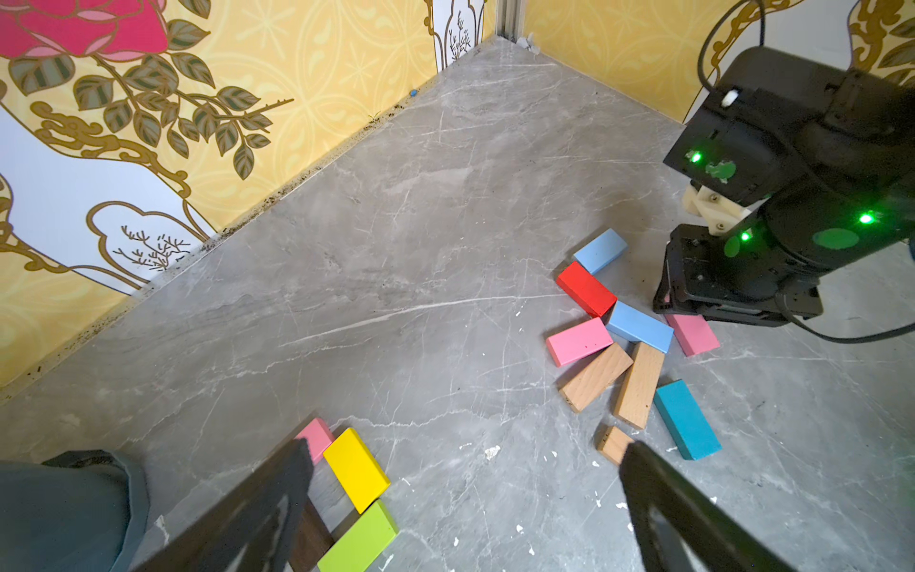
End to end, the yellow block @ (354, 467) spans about 61 mm.
